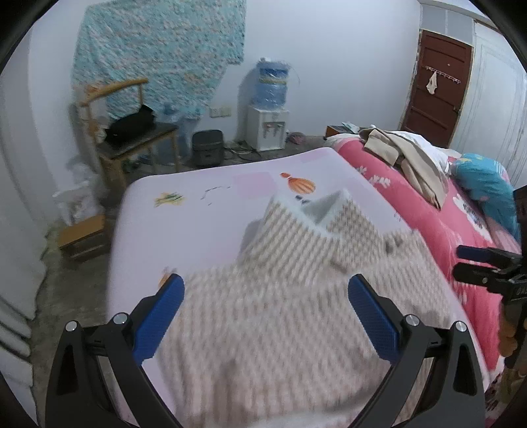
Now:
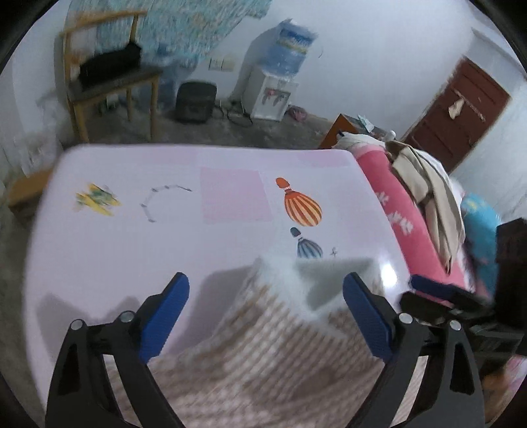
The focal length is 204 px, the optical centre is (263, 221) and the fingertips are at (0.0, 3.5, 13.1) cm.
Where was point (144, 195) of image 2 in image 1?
[201, 194]
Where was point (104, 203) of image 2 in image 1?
[176, 200]
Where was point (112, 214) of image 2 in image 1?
[183, 205]
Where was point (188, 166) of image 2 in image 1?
[223, 177]
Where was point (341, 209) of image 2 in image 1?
[329, 182]
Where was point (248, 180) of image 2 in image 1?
[263, 177]
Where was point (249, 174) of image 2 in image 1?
[263, 174]
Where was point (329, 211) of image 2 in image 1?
[320, 184]
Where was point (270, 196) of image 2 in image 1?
[279, 182]
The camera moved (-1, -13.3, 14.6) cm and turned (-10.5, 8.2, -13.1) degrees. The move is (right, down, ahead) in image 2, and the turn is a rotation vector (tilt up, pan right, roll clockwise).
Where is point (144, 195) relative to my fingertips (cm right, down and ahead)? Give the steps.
In image 1: (201, 194)
Lens distortion: large, but it has little effect on this depth
Without the rotation = (201, 194) rotated by (10.5, -8.2, 13.1) degrees = (177, 133)
Parallax in y = 133 - 195 = -62 px
Pixels from centre = 133 - 221 = -88 px
Depth = (focal length * move down - pixels from centre * move ahead) / parallax = (204 * (-13.3) - (-88) * 14.6) / (-62) = (-2713.2 - (-1284.8)) / (-62) = -1428.4 / (-62) = 23.0 cm
Right of the camera ≈ -15.4 cm
Down from the camera ≈ -3.4 cm
Offset = (right, down, depth) - fingertips = (-15.4, -3.4, 23.0) - (0.0, 3.5, 13.1) = (-15.4, -6.9, 9.9) cm
Would closing now pinch that exact spot? no
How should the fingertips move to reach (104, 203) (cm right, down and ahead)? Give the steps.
In image 1: (176, 200)
Lens distortion: large, but it has little effect on this depth
Without the rotation = (176, 200) rotated by (10.5, -8.2, 13.1) degrees = (147, 132)
Parallax in y = 132 - 203 = -71 px
Pixels from centre = 132 - 221 = -89 px
Depth = (focal length * move down - pixels from centre * move ahead) / parallax = (204 * (-13.3) - (-89) * 14.6) / (-71) = (-2713.2 - (-1299.4)) / (-71) = -1413.8 / (-71) = 19.9 cm
Right of the camera ≈ -20.2 cm
Down from the camera ≈ -2.3 cm
Offset = (right, down, depth) - fingertips = (-20.2, -2.3, 19.9) - (0.0, 3.5, 13.1) = (-20.2, -5.8, 6.8) cm
Would closing now pinch that exact spot? no
